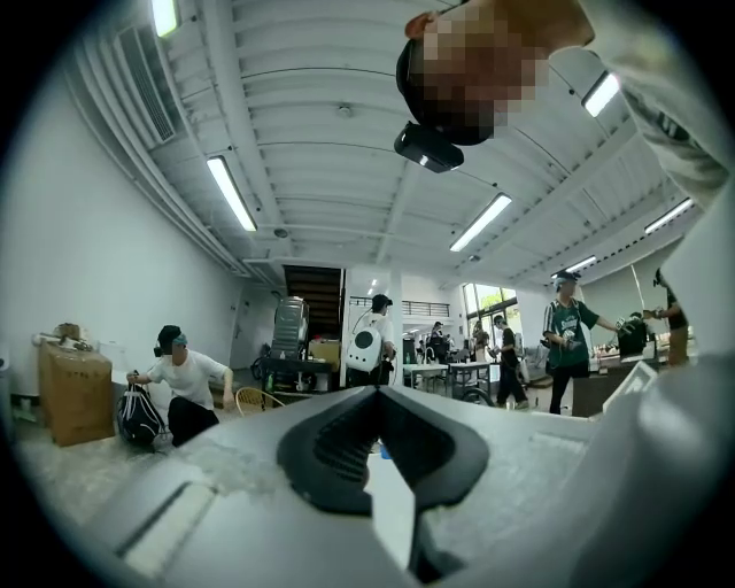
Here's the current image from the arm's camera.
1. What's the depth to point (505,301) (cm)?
Approximately 506.7 centimeters.
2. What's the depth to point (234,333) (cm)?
Approximately 328.6 centimeters.
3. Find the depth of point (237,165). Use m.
Estimated at 1.334 meters.
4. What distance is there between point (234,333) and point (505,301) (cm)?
Best guess: 791.0 centimeters.
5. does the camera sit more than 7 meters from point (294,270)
no
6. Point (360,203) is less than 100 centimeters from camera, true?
no
